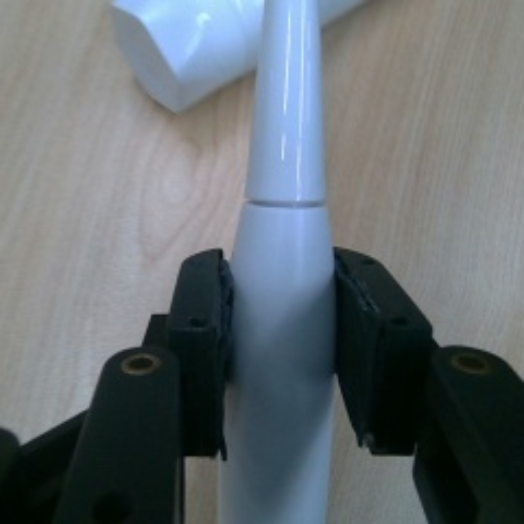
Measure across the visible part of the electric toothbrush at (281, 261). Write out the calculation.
Real span ≈ 2.0 cm
Edges: (232, 259), (332, 265)
Span in the image = sqrt((332 - 232)^2 + (265 - 259)^2) = 100 px
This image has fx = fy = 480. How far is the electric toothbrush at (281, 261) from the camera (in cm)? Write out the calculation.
Distance = focal length * real span / span in the image = 480 * 2.0 / 100 = 9.6 cm
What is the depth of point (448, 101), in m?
0.17
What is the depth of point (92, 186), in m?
0.16
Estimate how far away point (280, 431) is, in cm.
9.3
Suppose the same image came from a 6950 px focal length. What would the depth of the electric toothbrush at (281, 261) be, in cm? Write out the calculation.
Distance = focal length * real span / span in the image = 6950 * 2.0 / 100 = 139.0 cm
